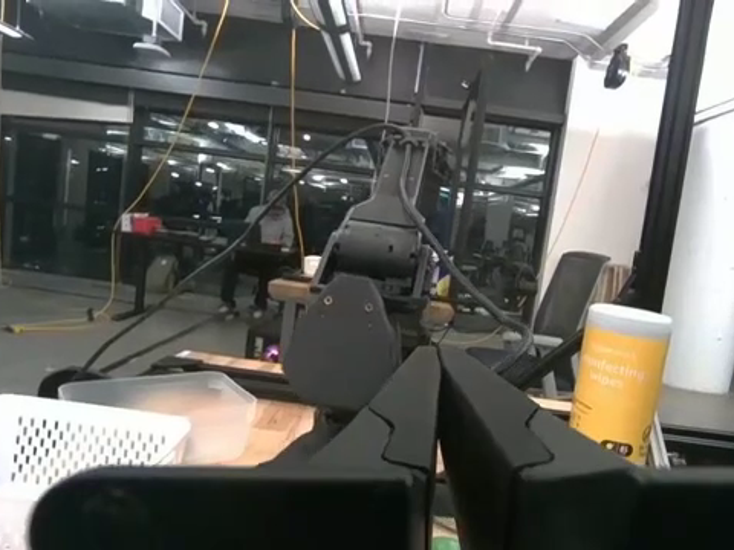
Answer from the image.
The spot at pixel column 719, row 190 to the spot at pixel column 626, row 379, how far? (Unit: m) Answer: 3.57 metres
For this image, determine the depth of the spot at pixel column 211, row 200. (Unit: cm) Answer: 421 centimetres
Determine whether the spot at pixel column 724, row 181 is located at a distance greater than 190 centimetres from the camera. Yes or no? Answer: yes
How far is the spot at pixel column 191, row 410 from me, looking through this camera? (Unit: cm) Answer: 63 centimetres
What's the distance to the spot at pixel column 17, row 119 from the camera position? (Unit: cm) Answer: 437 centimetres
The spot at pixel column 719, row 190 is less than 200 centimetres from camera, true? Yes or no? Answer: no
